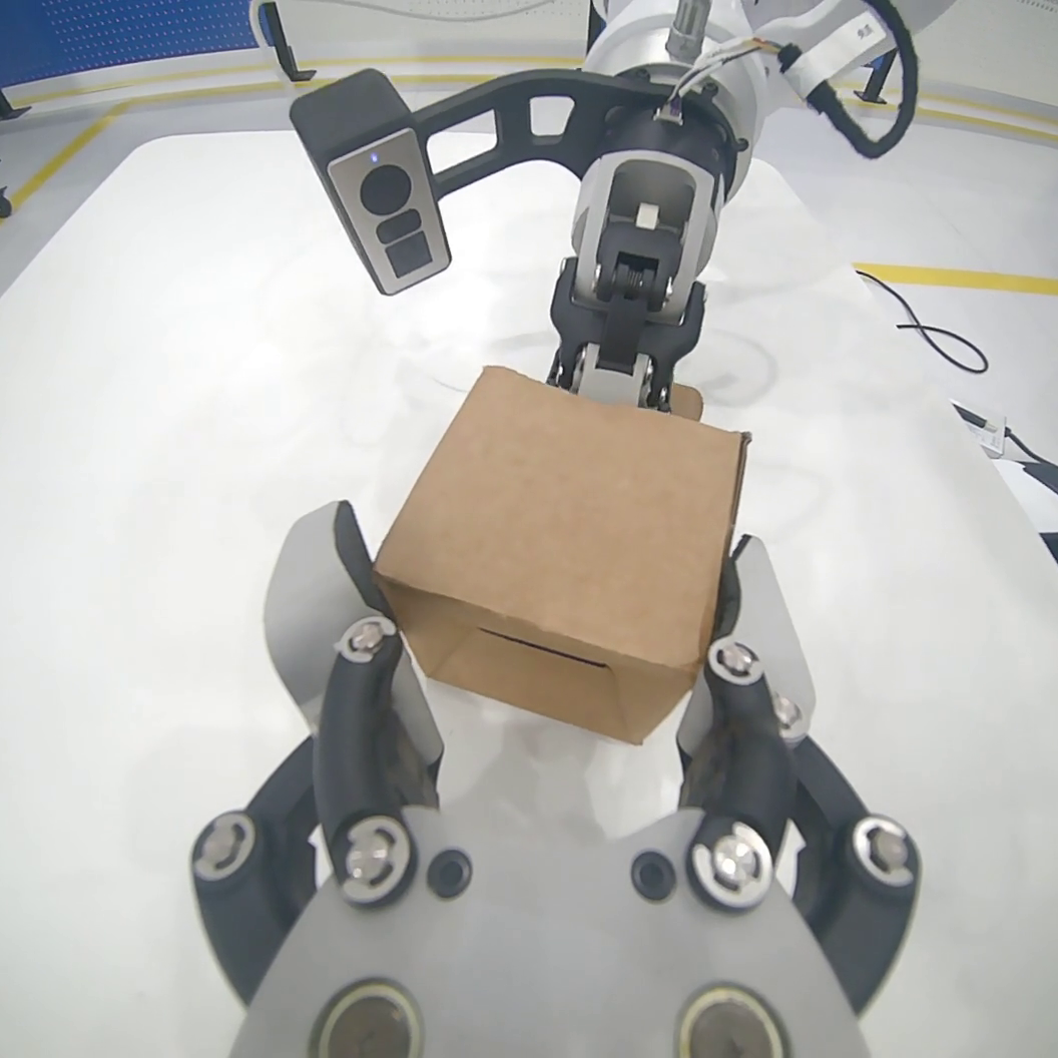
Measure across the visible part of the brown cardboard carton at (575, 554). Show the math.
Actual size ≈ 7.6 cm
Opposite edges: (405, 503), (715, 597)
Size in the image = √((715 - 405)² + (597 - 503)²) = 324 px
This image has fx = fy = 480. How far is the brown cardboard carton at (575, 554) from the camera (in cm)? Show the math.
Depth = focal length · actual size / size in the image = 480 · 7.6 / 324 = 11.3 cm
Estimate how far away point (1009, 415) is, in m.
1.158
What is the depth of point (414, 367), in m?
0.262
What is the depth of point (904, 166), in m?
1.936
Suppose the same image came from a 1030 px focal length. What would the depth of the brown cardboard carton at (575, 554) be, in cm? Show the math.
Depth = focal length · actual size / size in the image = 1030 · 7.6 / 324 = 24.2 cm
